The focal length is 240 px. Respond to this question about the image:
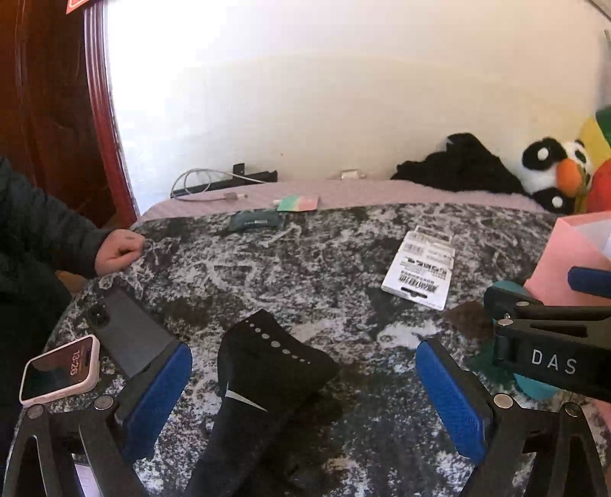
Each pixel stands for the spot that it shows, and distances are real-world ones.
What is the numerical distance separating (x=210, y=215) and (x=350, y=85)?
44.7 centimetres

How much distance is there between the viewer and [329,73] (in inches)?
21.19

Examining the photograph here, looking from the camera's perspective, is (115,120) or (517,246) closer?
(517,246)

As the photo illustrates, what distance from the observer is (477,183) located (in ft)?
1.821

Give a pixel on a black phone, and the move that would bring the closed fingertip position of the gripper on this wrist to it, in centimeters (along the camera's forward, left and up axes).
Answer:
(126,333), offset (13.6, 20.8, -5.6)

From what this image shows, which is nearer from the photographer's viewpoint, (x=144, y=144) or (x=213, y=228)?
(x=213, y=228)

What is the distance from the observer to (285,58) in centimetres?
52.0

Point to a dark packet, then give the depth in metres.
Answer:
[254, 221], 0.447 metres

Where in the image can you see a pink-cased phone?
(61, 371)

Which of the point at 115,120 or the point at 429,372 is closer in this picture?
the point at 429,372

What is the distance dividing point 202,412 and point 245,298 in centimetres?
14.9

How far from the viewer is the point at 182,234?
0.451m

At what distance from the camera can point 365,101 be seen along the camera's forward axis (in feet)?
1.876

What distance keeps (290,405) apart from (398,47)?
28.51 inches

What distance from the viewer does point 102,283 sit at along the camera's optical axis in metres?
0.354

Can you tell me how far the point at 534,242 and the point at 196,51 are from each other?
871 millimetres

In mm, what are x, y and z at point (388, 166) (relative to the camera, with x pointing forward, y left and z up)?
(665, -232, 239)

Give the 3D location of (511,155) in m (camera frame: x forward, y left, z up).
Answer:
(0.589, -0.634, 0.307)

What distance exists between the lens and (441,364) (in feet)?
0.270

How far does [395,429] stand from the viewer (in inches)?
7.18
